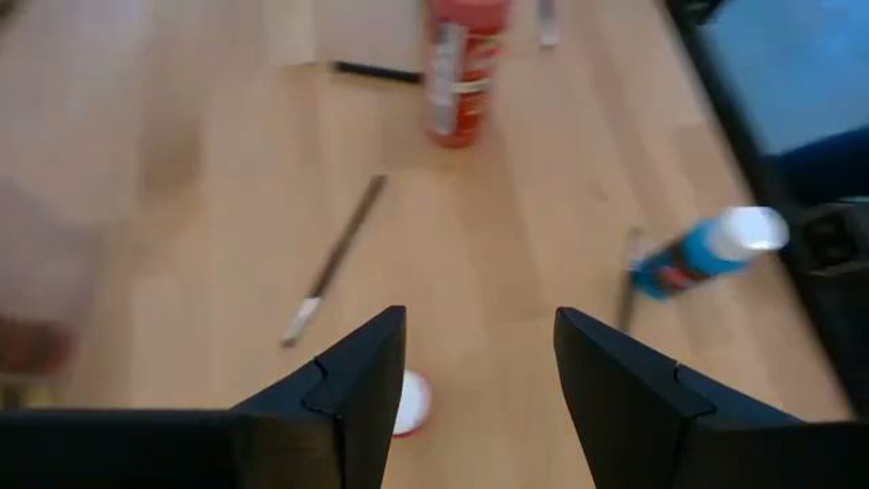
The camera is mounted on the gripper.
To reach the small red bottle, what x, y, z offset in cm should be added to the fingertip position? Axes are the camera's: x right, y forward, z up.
(0.1, 20.2, 11.3)
